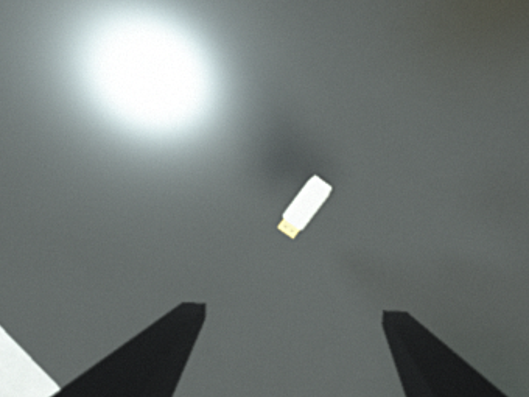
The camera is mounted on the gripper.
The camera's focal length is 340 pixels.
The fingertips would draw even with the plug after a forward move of 13cm.
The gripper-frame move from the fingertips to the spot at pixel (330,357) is 3cm to the right, 13cm down and 15cm forward.
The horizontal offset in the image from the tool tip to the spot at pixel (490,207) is 15cm to the right.
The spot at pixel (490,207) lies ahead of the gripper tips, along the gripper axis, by 15cm.
